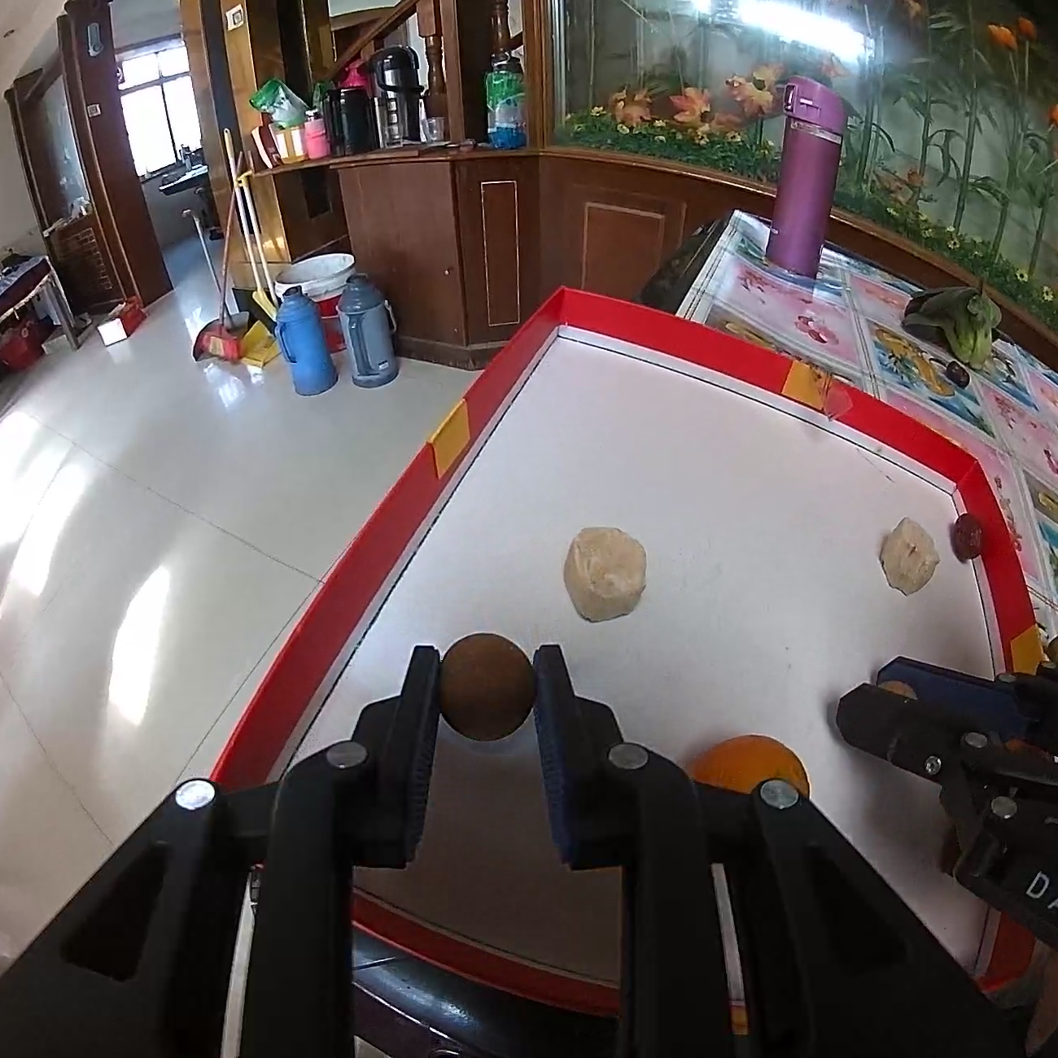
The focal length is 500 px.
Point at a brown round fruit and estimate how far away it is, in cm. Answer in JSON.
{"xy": [486, 677], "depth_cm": 10.7}
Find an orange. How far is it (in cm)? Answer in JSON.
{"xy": [739, 762], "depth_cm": 9.4}
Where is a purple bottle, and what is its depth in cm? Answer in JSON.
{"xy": [802, 215], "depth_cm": 35.3}
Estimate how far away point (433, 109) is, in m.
1.125
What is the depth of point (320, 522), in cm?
121.2
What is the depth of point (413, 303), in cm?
148.5
